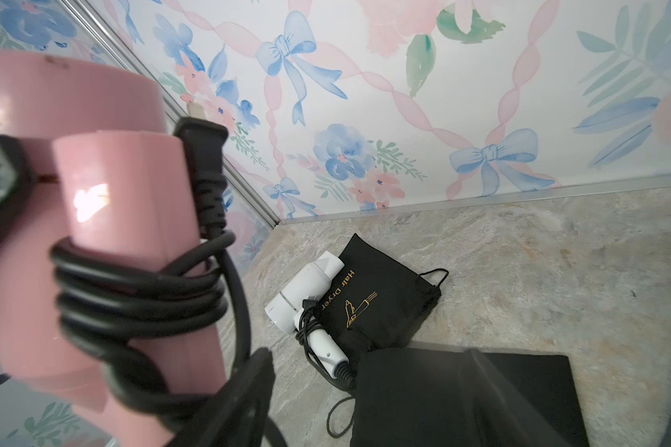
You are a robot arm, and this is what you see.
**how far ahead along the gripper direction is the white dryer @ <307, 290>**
334 mm.

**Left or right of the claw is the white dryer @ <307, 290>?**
Left.

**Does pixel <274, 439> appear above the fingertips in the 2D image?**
No.

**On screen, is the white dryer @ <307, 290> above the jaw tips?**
Yes.

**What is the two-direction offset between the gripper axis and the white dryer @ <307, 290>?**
Left: 122 mm / down: 273 mm.

